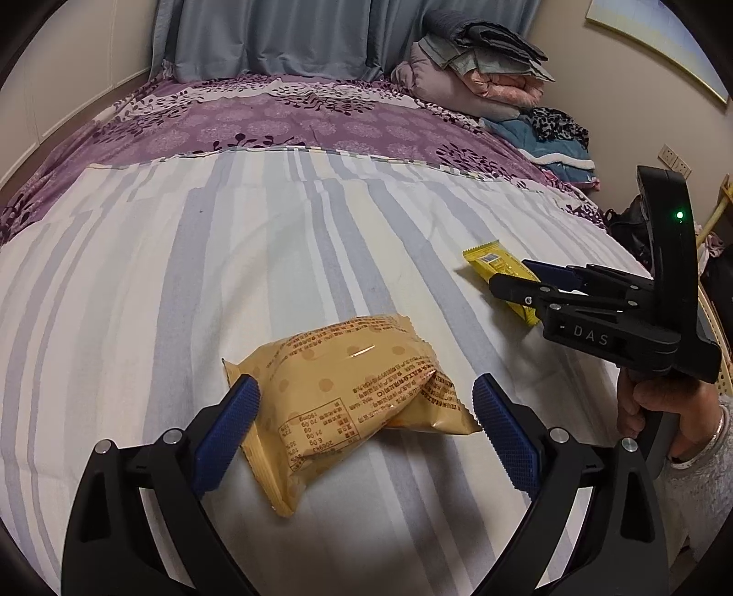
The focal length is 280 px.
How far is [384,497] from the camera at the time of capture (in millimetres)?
108

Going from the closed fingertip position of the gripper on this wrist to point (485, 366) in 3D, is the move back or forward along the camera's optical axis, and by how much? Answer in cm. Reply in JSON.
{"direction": "forward", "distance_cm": 3.4}

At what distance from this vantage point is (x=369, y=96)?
33.29 inches

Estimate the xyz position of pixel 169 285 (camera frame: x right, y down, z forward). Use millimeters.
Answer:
(-130, -10, 157)

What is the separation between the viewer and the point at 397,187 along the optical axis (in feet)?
1.014

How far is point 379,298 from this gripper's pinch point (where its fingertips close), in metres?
0.066

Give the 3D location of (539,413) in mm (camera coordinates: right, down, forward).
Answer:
(117, 74, 150)

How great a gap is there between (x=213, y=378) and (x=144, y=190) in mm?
328

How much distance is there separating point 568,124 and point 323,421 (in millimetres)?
1491

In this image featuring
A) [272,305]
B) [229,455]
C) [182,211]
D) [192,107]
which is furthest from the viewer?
[192,107]

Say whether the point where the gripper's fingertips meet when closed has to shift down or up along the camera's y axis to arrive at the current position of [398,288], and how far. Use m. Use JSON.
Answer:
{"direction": "up", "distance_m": 0.043}

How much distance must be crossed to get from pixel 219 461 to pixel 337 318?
109 mm

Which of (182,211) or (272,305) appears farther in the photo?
(182,211)

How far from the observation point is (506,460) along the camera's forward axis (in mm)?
76

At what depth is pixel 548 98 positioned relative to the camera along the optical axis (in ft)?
3.218

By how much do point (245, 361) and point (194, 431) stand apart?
62 mm

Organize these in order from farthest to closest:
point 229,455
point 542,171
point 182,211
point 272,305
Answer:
point 542,171
point 182,211
point 272,305
point 229,455

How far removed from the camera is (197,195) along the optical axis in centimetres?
23.2

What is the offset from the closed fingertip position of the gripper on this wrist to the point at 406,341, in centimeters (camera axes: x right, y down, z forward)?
(1.8, -1.8, -1.3)

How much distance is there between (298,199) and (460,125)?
0.937 m

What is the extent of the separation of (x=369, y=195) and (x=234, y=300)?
7.20 inches

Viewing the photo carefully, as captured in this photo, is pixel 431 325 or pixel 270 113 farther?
pixel 270 113

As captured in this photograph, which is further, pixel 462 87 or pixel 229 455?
pixel 462 87

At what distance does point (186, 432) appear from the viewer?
0.070m

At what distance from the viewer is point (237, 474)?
99 millimetres

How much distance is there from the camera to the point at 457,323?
184 mm

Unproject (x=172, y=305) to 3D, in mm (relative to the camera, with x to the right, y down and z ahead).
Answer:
(-120, 3, 147)
